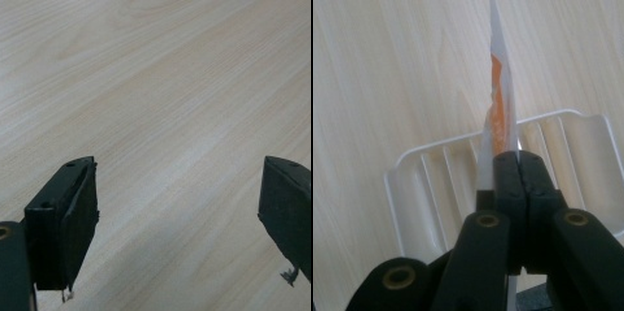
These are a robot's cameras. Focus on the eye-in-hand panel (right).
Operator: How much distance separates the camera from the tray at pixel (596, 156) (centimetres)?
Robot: 36.7
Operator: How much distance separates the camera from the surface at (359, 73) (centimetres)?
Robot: 37.7
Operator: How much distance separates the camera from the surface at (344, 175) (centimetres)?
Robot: 37.2
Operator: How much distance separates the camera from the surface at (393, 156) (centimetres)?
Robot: 37.2
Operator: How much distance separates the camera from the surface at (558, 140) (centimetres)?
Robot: 36.8
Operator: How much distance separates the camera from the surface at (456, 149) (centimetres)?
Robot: 36.9
